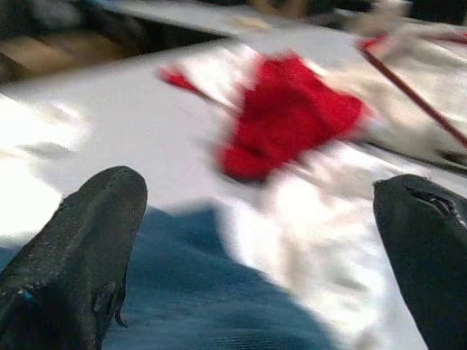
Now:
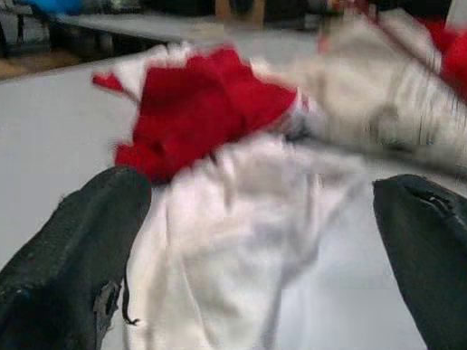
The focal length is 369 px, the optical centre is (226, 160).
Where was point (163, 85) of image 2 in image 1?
[259, 95]
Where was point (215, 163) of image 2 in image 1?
[310, 167]
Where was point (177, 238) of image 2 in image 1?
[302, 228]
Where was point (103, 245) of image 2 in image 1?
on the gripper
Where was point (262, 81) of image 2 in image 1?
[335, 94]
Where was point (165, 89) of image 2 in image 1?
[261, 100]
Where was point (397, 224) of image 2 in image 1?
on the gripper
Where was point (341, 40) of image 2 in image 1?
[389, 47]
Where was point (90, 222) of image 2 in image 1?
on the gripper
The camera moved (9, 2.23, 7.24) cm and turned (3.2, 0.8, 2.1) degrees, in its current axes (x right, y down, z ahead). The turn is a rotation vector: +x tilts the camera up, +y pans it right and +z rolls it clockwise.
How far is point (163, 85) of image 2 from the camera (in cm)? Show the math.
In image 1: (259, 95)
Lens distortion: small
Without the rotation = (259, 95) rotated by (-3.2, -0.8, -2.1) degrees = (252, 115)
Disparity in x = 252 - 163 = 89 px
Pixels from centre = 252 - 226 = 26 px
Depth = (focal length * move right - pixels from centre * move ahead) / disparity = (369 * 9 - 26 * 7.24) / 89 = (3321 - 188.24) / 89 = 3132.76 / 89 = 35.2 cm
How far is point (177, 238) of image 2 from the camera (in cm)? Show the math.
In image 1: (302, 228)
Lens distortion: small
Without the rotation = (302, 228) rotated by (-3.2, -0.8, -2.1) degrees = (300, 247)
Disparity in x = 300 - 177 = 123 px
Pixels from centre = 300 - 226 = 74 px
Depth = (focal length * move right - pixels from centre * move ahead) / disparity = (369 * 9 - 74 * 7.24) / 123 = (3321 - 535.76) / 123 = 2785.24 / 123 = 22.6 cm
